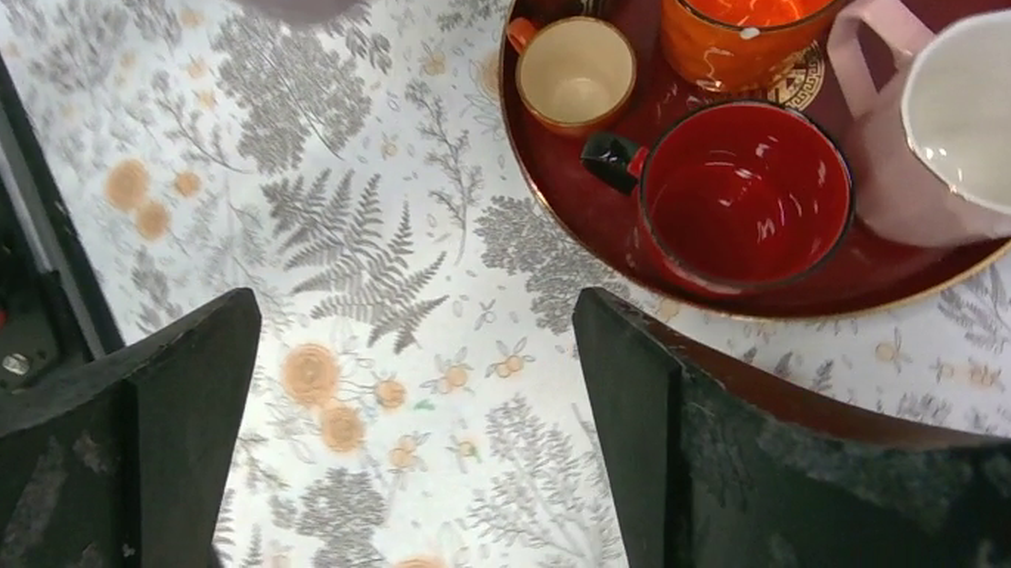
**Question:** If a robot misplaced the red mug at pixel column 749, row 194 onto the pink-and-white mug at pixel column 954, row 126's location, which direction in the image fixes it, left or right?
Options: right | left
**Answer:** left

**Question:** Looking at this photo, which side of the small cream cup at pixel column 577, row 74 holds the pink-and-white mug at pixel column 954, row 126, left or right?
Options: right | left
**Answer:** right

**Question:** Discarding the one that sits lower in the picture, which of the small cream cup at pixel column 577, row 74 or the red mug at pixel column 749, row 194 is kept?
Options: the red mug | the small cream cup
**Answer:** the small cream cup

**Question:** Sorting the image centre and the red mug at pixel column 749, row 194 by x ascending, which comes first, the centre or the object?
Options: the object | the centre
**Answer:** the centre

